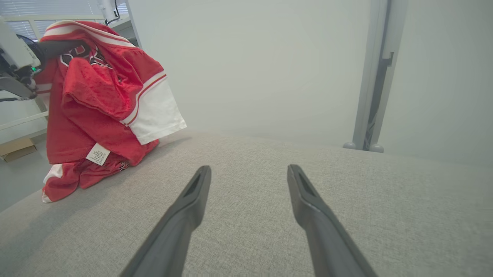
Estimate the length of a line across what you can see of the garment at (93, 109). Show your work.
Actual span ≈ 23.3 cm
Edge pixels: (55, 22), (119, 167)
Span in the image = √((119 − 55)² + (167 − 22)²) = 158 px
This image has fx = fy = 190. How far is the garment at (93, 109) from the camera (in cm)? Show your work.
Depth = focal length × actual span / span in the image = 190 × 23.3 / 158 = 28.0 cm
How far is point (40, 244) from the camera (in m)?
0.225
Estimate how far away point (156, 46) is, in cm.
84.9
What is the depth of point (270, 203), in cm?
22.5
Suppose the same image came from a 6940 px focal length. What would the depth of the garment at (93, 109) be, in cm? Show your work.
Depth = focal length × actual span / span in the image = 6940 × 23.3 / 158 = 1023.4 cm
